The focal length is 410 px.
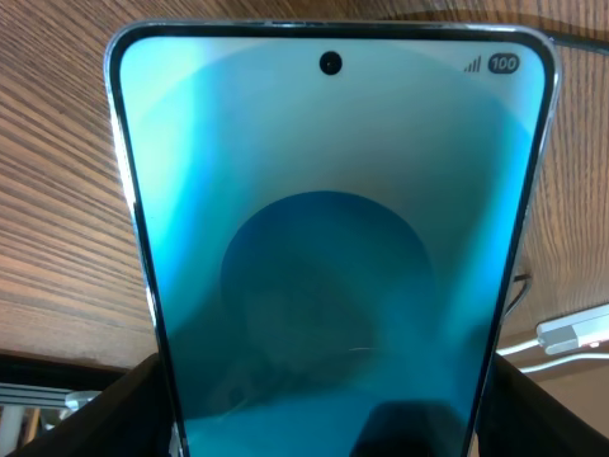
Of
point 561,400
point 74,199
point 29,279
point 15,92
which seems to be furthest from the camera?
point 561,400

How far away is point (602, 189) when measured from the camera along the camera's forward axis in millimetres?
207

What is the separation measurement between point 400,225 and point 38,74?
0.375ft

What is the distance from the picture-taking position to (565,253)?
26.8cm

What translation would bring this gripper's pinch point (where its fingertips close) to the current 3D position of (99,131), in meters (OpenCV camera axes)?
(-0.073, -0.066, 0.046)

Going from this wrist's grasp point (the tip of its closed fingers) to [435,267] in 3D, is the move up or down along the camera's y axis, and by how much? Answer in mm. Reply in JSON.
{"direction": "up", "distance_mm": 27}

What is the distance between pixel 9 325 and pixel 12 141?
6.49 inches

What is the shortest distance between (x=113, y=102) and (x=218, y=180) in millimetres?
21

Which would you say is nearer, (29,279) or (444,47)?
(444,47)

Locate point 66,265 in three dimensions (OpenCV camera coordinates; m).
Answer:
(-0.116, 0.018, 0.207)

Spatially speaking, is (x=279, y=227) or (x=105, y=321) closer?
(x=279, y=227)

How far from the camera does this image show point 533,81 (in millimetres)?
61

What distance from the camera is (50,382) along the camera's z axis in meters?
0.32

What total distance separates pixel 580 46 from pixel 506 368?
0.11 m

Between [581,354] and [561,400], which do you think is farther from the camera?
[561,400]

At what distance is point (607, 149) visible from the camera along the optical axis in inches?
7.07

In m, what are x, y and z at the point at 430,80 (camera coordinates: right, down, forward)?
(0.020, -0.023, 0.063)

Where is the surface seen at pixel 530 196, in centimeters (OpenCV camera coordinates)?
(4.0, -0.6, 7.0)

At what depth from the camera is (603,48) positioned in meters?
0.13

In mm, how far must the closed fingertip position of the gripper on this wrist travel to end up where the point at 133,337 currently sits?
238

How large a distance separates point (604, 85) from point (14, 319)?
31.9 centimetres

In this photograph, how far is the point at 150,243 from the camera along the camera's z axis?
78mm

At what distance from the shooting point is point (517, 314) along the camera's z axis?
36.3 centimetres

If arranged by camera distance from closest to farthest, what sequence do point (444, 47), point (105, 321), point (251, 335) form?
point (444, 47) < point (251, 335) < point (105, 321)

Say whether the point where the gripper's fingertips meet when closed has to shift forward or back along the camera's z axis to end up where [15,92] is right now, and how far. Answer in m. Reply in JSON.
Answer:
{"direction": "forward", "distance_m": 0.031}

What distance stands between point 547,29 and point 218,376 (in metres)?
0.14

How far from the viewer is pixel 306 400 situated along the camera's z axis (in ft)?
0.30
